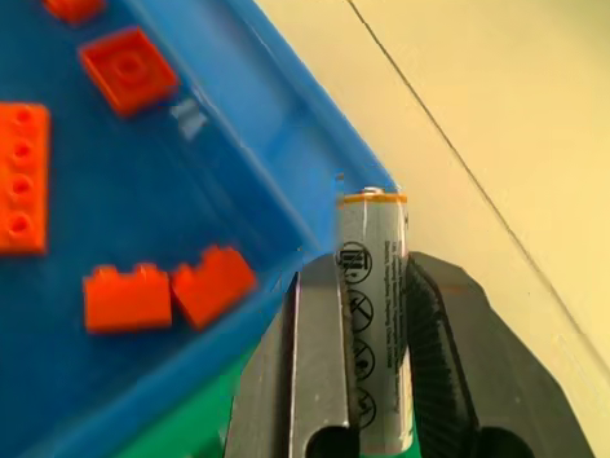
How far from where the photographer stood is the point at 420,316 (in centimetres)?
8.4

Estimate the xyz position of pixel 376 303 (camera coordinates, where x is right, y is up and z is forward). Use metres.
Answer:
(0.013, -0.014, 0.094)

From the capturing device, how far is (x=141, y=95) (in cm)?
21.5

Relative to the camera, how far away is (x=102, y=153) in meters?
0.210

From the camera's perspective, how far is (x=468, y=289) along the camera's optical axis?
79mm

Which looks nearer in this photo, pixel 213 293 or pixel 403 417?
pixel 403 417

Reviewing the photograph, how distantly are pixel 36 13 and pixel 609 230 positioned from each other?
32.0cm

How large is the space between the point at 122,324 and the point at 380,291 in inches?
4.70

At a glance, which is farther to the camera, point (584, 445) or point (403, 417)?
point (403, 417)

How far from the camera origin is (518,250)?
0.270m

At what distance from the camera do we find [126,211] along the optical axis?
0.671ft

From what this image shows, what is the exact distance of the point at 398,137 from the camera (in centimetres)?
26.9

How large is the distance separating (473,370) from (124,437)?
0.323 feet

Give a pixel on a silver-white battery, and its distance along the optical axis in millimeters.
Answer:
[370, 320], 94 millimeters

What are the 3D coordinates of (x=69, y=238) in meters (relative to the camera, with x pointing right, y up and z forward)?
(-0.092, -0.004, 0.195)

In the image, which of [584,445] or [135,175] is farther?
[135,175]

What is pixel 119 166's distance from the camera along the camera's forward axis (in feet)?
0.690

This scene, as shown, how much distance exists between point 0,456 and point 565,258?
0.900ft
